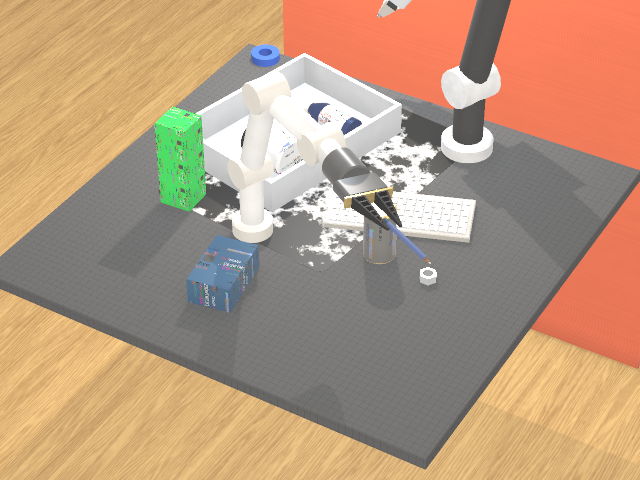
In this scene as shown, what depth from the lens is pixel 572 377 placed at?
13.500 ft

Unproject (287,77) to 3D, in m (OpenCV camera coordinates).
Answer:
(-0.074, -0.370, 3.778)

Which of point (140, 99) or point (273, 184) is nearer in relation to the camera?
point (273, 184)

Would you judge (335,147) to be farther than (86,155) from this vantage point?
No

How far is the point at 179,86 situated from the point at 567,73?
1.701 metres

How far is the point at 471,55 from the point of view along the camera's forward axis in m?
3.429

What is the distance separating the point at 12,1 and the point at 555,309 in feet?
7.607

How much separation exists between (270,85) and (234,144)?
0.553 metres

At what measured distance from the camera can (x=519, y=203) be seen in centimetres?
348.4

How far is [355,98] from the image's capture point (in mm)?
3728

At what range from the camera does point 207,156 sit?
11.618ft

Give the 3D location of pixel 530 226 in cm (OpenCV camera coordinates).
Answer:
(43.4, -2.8, 342.3)

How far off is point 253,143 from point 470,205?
515mm

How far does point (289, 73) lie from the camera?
12.393 ft

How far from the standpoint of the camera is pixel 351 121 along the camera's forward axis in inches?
142.42

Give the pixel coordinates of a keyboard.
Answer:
(414, 216)

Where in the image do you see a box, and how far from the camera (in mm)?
[180,158], 3385 mm

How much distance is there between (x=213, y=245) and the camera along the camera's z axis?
328.6 cm

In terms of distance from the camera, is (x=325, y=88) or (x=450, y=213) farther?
(x=325, y=88)
